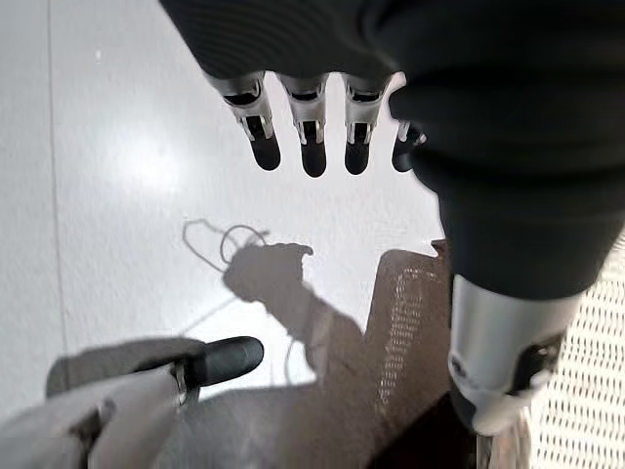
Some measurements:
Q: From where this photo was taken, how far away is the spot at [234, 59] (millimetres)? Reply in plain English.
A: It's 81 mm away.
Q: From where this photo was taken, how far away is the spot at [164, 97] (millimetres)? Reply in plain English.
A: It's 570 mm away.
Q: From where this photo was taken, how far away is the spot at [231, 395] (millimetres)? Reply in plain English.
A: It's 502 mm away.
